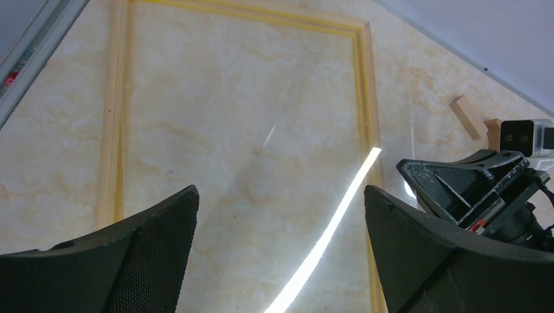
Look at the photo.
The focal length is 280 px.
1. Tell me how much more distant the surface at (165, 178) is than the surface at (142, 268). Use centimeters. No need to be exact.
22
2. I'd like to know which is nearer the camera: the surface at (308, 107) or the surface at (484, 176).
surface at (484, 176)
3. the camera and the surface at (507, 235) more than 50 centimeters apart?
nope
